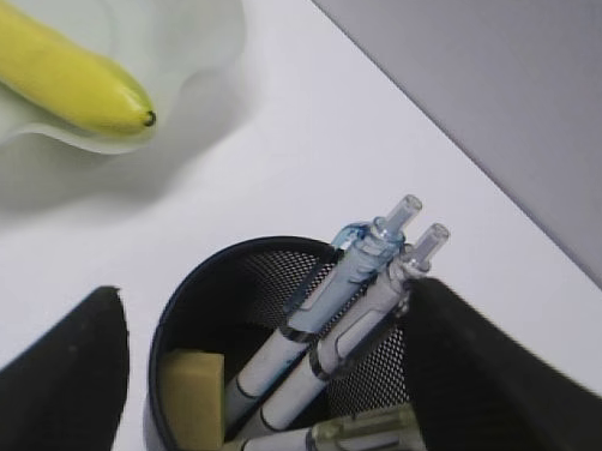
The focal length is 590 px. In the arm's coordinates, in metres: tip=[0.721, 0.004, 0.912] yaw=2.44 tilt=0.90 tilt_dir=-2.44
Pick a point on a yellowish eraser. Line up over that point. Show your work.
Yellowish eraser: at (192, 397)
Going straight down, the gripper lands at: (216, 387)
Error right in the image ≈ -0.007 m
Error up in the image ≈ -0.003 m
Image right, in the arm's axes = (cos(yaw), sin(yaw)) = (cos(2.44), sin(2.44)) = (-0.764, 0.645)
Image up, in the arm's axes = (-sin(yaw), cos(yaw)) = (-0.645, -0.764)
Move = error right · image right + error up · image up = -0.007 · (-0.764, 0.645) + (-0.003) · (-0.645, -0.764) = (0.007, -0.002) m
New position = tip + move = (0.721, 0.004) + (0.007, -0.002) = (0.728, 0.002) m
Length of the move = √(0.007² + (-0.002)²) = 0.007 m
Lined up before the move (within 0.02 m)? 0.007 < 0.02, so yes
